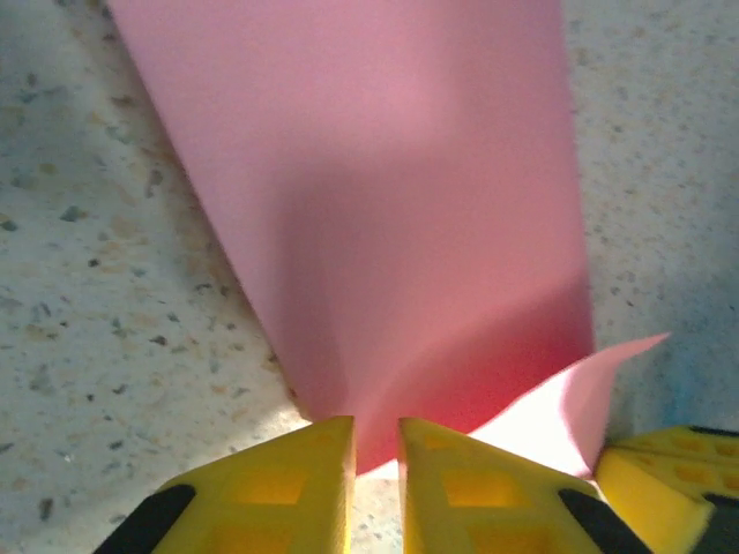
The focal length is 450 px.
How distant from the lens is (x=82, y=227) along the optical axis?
76 mm

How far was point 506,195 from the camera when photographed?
0.12 m

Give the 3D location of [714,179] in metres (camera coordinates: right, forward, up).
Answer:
(0.137, 0.177, 0.039)

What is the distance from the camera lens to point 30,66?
68mm

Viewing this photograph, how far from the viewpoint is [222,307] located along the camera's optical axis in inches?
3.54

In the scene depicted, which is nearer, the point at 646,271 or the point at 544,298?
the point at 544,298

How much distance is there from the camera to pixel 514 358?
0.13m

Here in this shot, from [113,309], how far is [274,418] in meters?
0.04

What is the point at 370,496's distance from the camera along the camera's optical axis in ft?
0.39

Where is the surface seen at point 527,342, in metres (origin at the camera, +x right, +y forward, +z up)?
(0.046, 0.131, -0.019)

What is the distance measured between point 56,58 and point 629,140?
154 millimetres

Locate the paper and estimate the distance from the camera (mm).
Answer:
(382, 231), 99 mm

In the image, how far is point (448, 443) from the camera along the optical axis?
0.08 meters

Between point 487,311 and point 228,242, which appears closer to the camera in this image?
point 228,242

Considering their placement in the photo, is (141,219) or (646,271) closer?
(141,219)

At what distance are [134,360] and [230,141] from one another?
0.04 meters

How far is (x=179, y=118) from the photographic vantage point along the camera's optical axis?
80 millimetres

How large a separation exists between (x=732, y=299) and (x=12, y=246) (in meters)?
0.26
